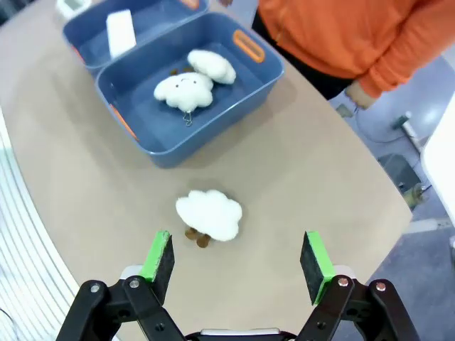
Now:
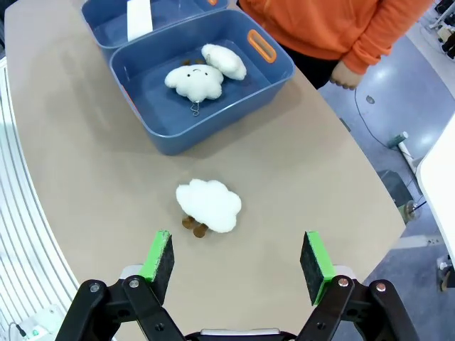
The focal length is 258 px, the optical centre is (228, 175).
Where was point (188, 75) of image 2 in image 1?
[177, 86]
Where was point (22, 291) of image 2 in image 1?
[39, 311]
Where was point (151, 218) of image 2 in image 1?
[154, 233]
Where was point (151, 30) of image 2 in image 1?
[134, 43]
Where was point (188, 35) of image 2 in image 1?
[173, 43]
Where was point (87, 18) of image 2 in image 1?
[70, 38]
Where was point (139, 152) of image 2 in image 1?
[136, 168]
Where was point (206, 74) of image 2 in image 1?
[195, 82]
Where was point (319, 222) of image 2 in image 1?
[323, 220]
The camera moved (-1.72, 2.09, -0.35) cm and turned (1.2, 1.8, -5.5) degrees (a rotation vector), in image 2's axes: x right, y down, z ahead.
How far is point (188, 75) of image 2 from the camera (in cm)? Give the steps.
In image 1: (177, 86)
Lens distortion: too large to triangulate
Estimated depth ≈ 42.1 cm
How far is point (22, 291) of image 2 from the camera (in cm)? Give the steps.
In image 1: (39, 311)
Lens distortion: too large to triangulate
Estimated depth ≈ 43.8 cm
